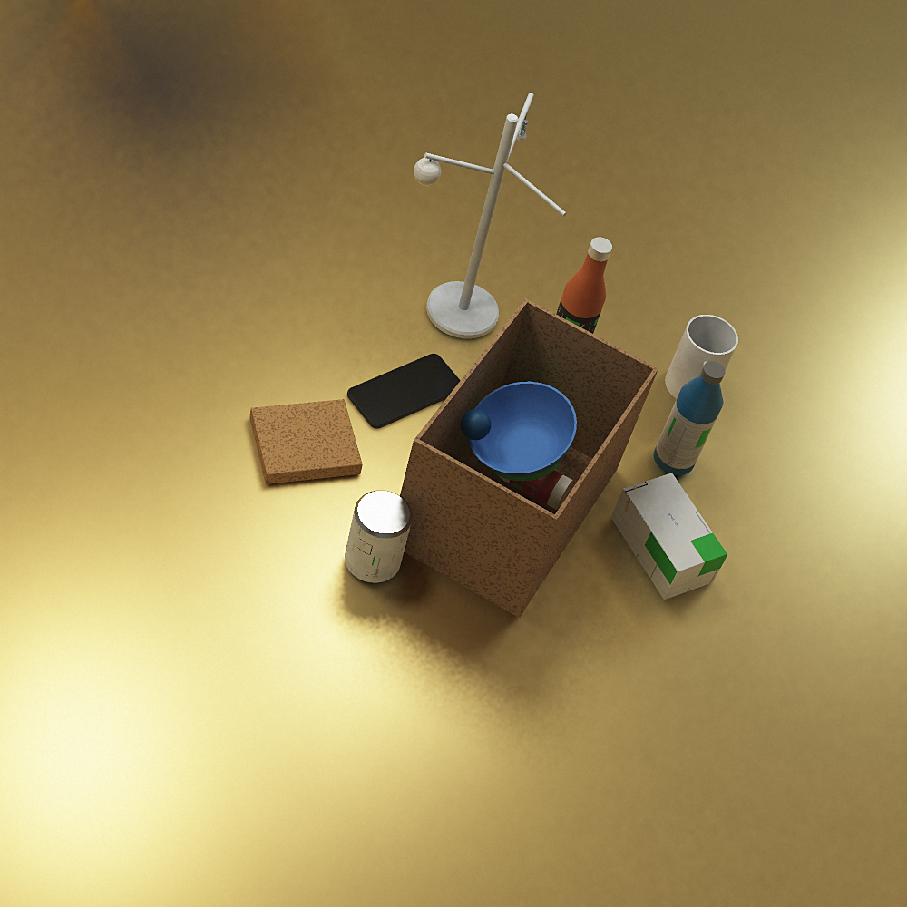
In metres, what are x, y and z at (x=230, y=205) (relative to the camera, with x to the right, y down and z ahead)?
(-0.340, -0.379, 2.487)

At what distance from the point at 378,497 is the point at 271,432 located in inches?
8.90

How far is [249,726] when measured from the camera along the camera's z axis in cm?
195.2

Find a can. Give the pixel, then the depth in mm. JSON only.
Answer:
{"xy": [377, 536], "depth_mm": 2024}

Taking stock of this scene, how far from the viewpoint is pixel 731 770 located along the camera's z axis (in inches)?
79.88

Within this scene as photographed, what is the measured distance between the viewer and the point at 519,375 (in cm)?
226.0

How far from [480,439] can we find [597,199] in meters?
0.70

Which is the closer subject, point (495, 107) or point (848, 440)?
point (848, 440)

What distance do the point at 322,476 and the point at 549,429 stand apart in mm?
313

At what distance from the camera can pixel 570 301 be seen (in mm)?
2295

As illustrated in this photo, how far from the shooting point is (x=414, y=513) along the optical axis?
2.08 m

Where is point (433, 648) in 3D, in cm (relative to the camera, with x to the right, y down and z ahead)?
(-2.5, 24.6, 206.4)

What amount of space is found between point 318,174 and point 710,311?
650 mm

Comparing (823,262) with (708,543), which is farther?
(823,262)

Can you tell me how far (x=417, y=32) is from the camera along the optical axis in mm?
2827

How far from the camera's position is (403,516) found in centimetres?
204.5

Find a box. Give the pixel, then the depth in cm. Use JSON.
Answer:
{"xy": [668, 535], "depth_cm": 215.3}

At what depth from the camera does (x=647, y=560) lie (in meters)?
2.18

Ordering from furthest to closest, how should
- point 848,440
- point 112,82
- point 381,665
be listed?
1. point 112,82
2. point 848,440
3. point 381,665
